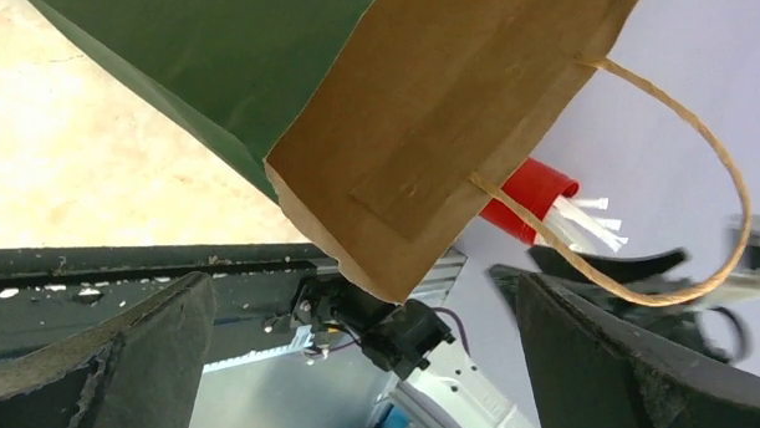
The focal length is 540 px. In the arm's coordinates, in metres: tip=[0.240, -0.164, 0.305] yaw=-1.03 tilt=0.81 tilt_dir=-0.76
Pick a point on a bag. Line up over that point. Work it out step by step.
Bag: at (440, 49)
Going straight down, the gripper lands at: (6, 17)
Offset right in the image ≈ 0.135 m
Offset up in the image ≈ 0.003 m
Image right, in the arm's axes = (cos(yaw), sin(yaw)) = (cos(-1.03), sin(-1.03)) = (0.515, -0.857)
Image up, in the arm's axes = (-sin(yaw), cos(yaw)) = (0.857, 0.515)
Move = offset right × image right + offset up × image up = 0.135 × (0.515, -0.857) + 0.003 × (0.857, 0.515) = (0.072, -0.114) m
Target = tip + move = (0.240, -0.164) + (0.072, -0.114) = (0.312, -0.278) m
Distance to move = √(0.072² + (-0.114)²) = 0.135 m
Lined up already (within 0.02 m)? 0.135 ≥ 0.02, so no
